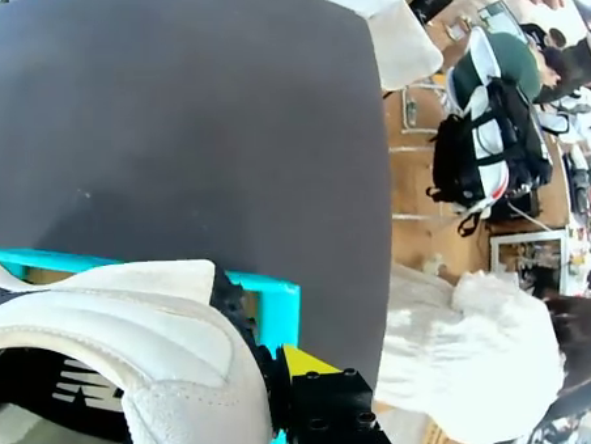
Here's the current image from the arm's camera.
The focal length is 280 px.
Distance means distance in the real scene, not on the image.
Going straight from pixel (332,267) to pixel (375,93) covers 0.367 meters.
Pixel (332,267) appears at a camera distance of 0.428 meters.
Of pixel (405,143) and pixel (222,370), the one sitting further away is pixel (405,143).
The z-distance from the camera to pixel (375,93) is 0.518 meters.
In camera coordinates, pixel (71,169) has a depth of 0.302 meters.
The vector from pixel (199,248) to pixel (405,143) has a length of 1.541 meters.
